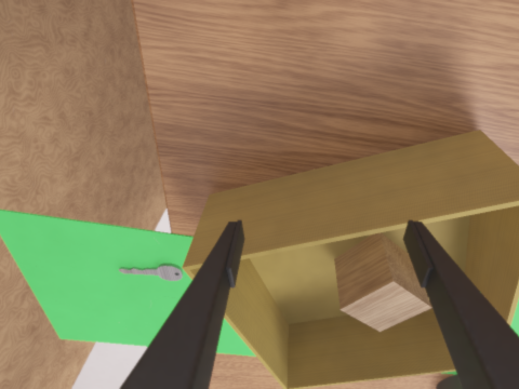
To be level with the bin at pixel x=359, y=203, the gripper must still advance three centimetres.
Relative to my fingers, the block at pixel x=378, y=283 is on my right.
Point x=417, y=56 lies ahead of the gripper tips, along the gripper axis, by eight centimetres.
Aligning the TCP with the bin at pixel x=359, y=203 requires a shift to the right.
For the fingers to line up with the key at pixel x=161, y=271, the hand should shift thirteen centimetres to the left.
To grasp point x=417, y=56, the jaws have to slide right.
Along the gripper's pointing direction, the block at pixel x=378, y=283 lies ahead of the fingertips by three centimetres.
